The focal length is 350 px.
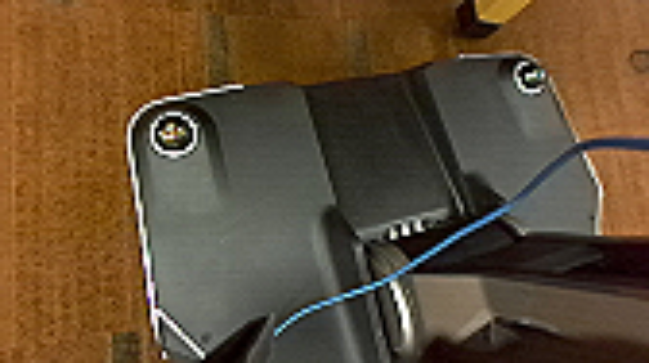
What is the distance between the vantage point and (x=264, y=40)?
2.583 feet

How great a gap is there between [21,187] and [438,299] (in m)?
0.731

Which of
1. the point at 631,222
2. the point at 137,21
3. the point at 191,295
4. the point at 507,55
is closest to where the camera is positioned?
the point at 191,295

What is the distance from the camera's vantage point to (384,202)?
0.481m

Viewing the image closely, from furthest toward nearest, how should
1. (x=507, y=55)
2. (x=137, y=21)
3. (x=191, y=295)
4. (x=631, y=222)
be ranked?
(x=631, y=222), (x=137, y=21), (x=507, y=55), (x=191, y=295)

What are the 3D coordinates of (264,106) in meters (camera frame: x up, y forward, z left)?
(0.100, 0.464, 0.079)

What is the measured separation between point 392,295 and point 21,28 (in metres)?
0.835

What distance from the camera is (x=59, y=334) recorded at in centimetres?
60.8

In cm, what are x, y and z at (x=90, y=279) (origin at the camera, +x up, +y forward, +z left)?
(-17.8, 63.2, 42.2)

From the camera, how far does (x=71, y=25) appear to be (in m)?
0.695

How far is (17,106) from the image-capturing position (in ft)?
2.143

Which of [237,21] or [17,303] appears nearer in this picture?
[17,303]

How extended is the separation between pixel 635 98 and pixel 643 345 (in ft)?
3.985

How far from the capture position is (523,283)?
228mm

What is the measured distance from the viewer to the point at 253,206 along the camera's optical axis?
43.1 cm

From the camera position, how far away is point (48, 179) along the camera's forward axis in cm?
64.4

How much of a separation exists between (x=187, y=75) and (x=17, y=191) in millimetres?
373

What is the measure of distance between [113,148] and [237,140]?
37.4 cm

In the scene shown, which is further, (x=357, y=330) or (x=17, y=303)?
(x=17, y=303)

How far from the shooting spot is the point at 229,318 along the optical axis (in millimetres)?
402

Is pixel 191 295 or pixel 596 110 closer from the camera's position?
pixel 191 295

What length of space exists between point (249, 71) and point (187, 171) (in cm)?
40.9

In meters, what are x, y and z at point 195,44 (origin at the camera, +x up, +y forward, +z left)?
(0.293, 0.746, 0.275)
